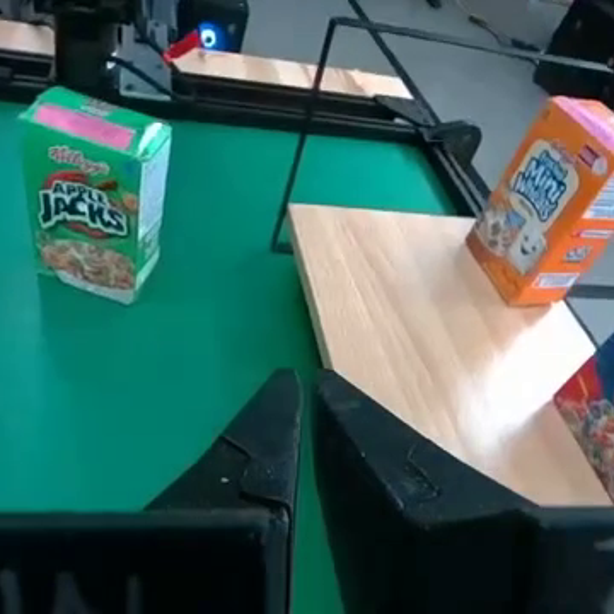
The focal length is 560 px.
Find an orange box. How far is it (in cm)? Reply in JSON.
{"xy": [585, 169], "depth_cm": 32.2}
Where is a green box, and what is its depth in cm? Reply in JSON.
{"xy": [98, 145], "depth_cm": 29.1}
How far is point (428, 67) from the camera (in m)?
3.102
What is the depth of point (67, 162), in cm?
30.4
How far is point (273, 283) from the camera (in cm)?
41.8
